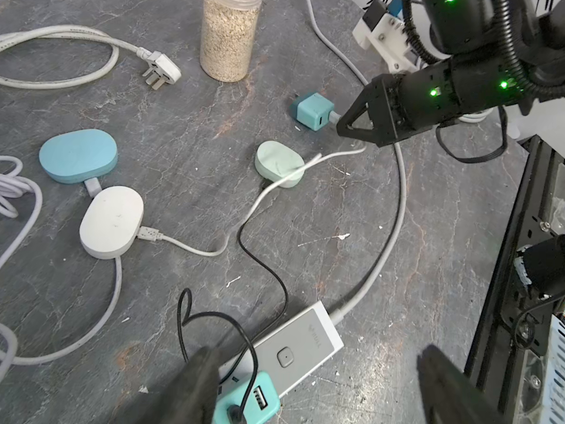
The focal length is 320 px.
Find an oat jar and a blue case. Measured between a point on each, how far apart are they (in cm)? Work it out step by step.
Oat jar: at (231, 21), depth ≈ 35.8 cm
Blue case: at (78, 157), depth ≈ 29.1 cm
Offset across the image ≈ 19.1 cm
Depth offset = 35.8 − 29.1 = 6.7 cm
Total distance = √(offset across the image² + depth offset²) = √(19.1² + 6.7²) = 20.2 cm
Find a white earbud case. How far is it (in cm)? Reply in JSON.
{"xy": [110, 223], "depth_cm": 27.2}
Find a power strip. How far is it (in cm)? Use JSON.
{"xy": [302, 346], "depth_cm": 27.4}
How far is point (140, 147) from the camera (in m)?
0.343
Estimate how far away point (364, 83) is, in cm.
52.2
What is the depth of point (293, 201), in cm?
37.6
